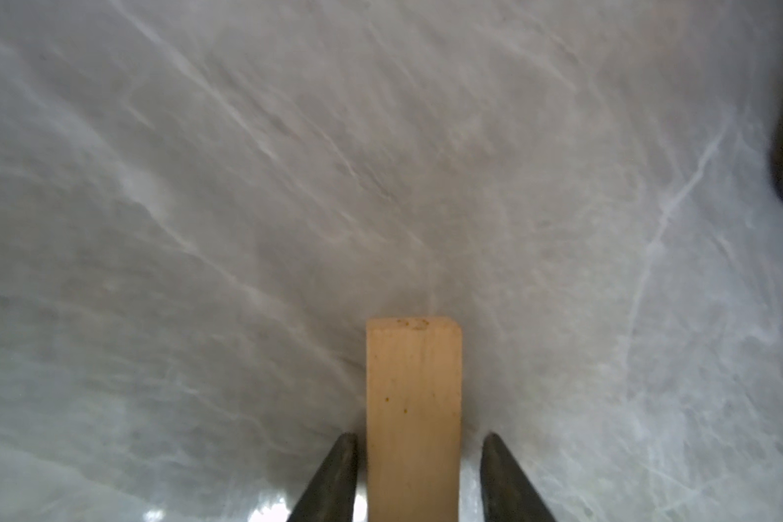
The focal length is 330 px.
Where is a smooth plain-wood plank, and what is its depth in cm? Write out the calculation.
Position in the image: (414, 348)
Opposite edges: (367, 442), (459, 442)
Span in the image = 459 − 367 = 92 px
True span ≈ 2.4 cm
Depth = focal length × true span / span in the image = 330 × 2.4 / 92 = 8.6 cm
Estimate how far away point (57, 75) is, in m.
0.08
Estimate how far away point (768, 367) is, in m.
0.12
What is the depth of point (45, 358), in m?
0.08
